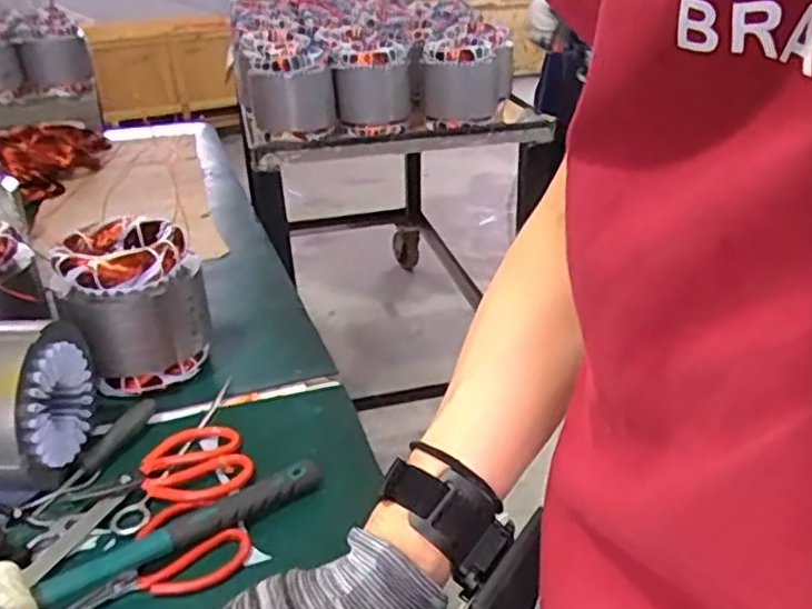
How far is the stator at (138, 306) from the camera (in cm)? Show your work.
Opposite edges: (128, 215), (128, 397)
Physical span ≈ 20.3 cm
Span in pixels = 397 - 215 = 182 px
Focal length ≈ 730 px
Distance = focal length × physical span / span in pixels = 730 × 20.3 / 182 = 81.4 cm
